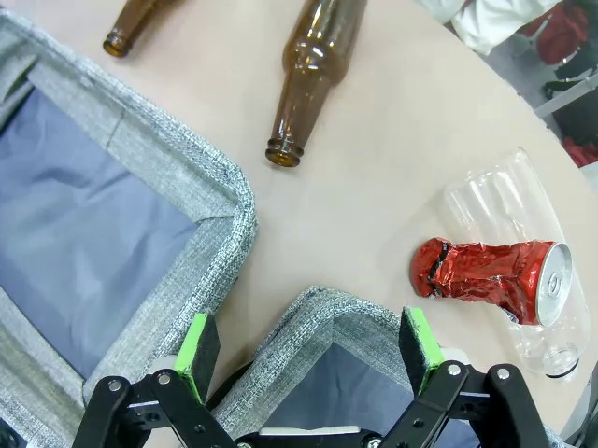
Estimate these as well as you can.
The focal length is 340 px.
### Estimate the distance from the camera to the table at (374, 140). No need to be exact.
Close to 28 cm.

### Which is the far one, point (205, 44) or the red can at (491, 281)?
Point (205, 44) is farther.

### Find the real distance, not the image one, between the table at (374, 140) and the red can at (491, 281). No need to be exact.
Close to 15 cm.

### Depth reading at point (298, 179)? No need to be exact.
The camera is 27 cm from point (298, 179).

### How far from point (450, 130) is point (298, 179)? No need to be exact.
That's roughly 16 cm.

